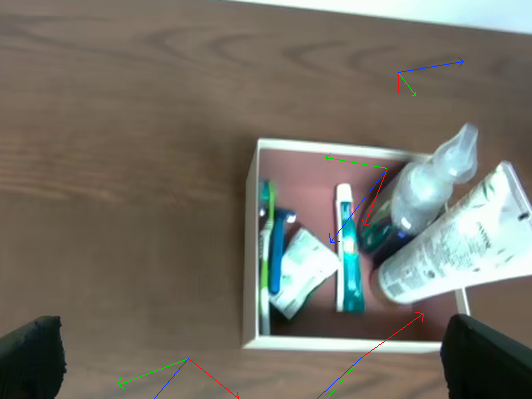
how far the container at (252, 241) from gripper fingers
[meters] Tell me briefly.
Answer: Estimated at 0.287 m.
